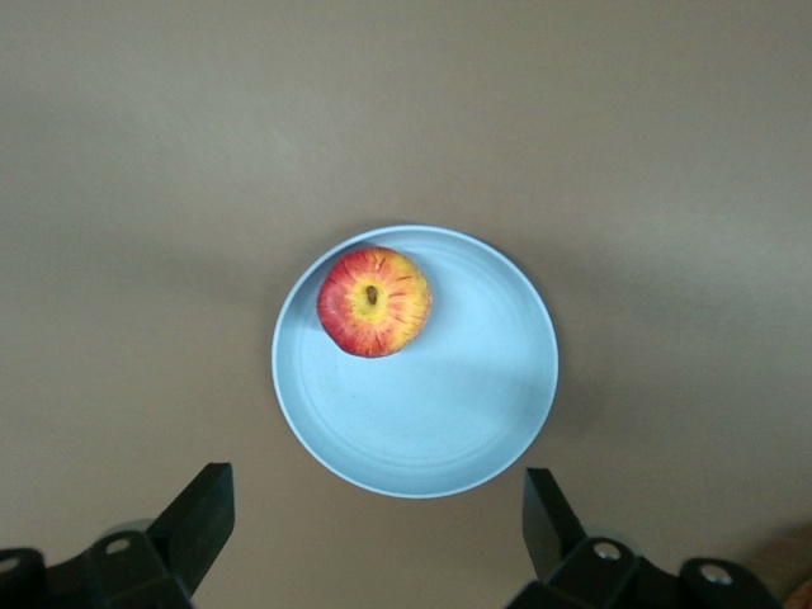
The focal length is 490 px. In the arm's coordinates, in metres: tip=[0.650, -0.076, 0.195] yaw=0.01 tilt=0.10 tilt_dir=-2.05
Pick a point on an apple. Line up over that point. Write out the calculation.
Apple: at (374, 301)
Going straight down, the gripper lands at: (409, 345)
Offset right in the picture ≈ -0.018 m
Offset up in the picture ≈ 0.041 m
Picture right, in the arm's axes = (cos(yaw), sin(yaw)) = (cos(0.01), sin(0.01)) = (1.000, 0.010)
Picture up, in the arm's axes = (-sin(yaw), cos(yaw)) = (-0.010, 1.000)
Move = offset right × picture right + offset up × picture up = -0.018 × (1.000, 0.010) + 0.041 × (-0.010, 1.000) = (-0.018, 0.041) m
Target = tip + move = (0.650, -0.076) + (-0.018, 0.041) = (0.632, -0.035) m
Length of the move = √((-0.018)² + 0.041²) = 0.045 m
Lined up before the move (within 0.02 m)? 0.045 ≥ 0.02, so no
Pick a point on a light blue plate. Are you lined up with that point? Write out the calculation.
Light blue plate: at (432, 406)
Going straight down, the gripper lands at: (409, 345)
Offset right in the picture ≈ 0.017 m
Offset up in the picture ≈ -0.048 m
Picture right, in the arm's axes = (cos(yaw), sin(yaw)) = (cos(0.01), sin(0.01)) = (1.000, 0.010)
Picture up, in the arm's axes = (-sin(yaw), cos(yaw)) = (-0.010, 1.000)
Move = offset right × picture right + offset up × picture up = 0.017 × (1.000, 0.010) + (-0.048) × (-0.010, 1.000) = (0.017, -0.048) m
Target = tip + move = (0.650, -0.076) + (0.017, -0.048) = (0.667, -0.124) m
Length of the move = √(0.017² + (-0.048)²) = 0.051 m
Lined up (within 0.02 m)? 0.051 ≥ 0.02, so no
